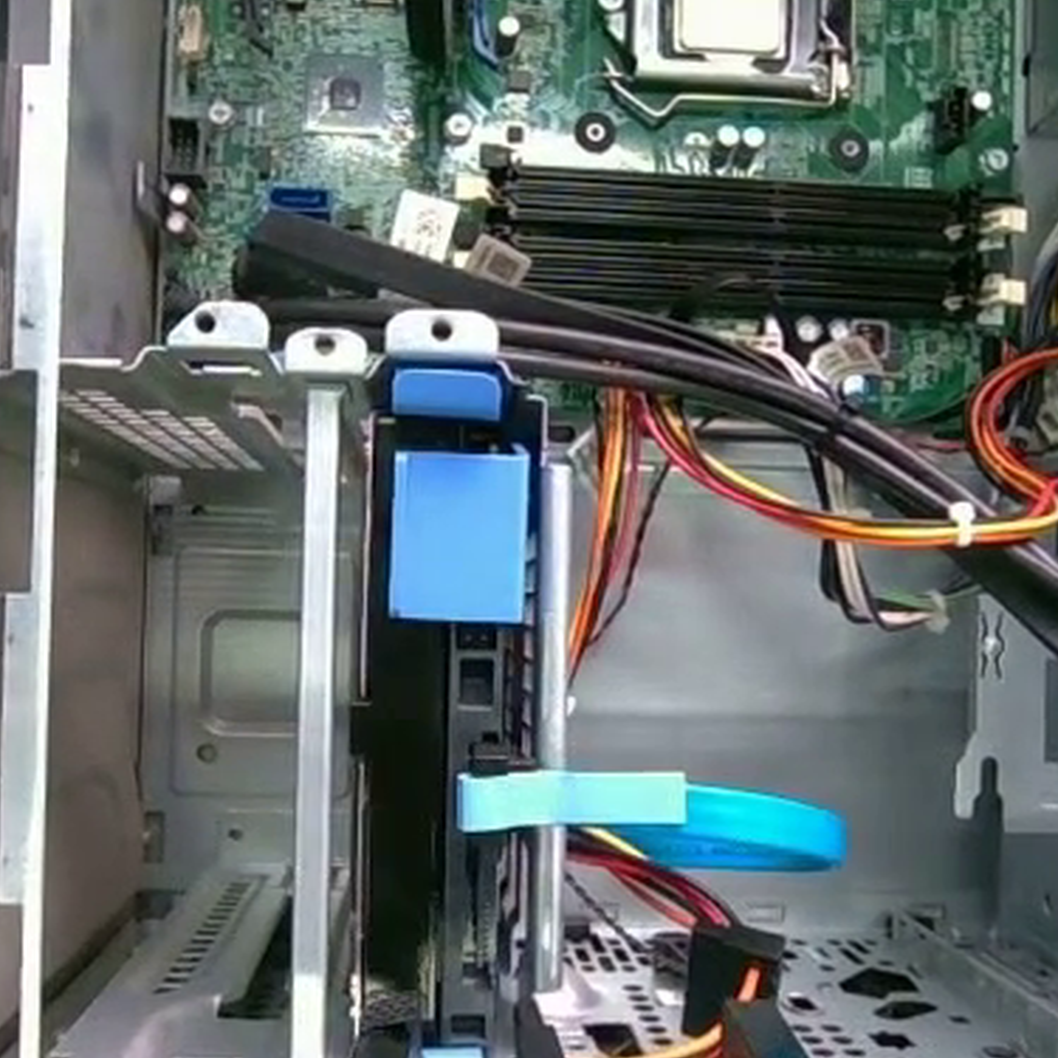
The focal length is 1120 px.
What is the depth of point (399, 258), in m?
0.244
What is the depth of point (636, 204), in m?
0.312
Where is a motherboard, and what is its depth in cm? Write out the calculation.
Pixel: (723, 111)
Edges: (165, 163), (1014, 163)
Span in pixels = 1014 - 165 = 849 px
True span: about 24.5 cm
Distance = focal length * true span / span in pixels = 1120 * 24.5 / 849 = 32.3 cm
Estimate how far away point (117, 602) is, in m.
0.289
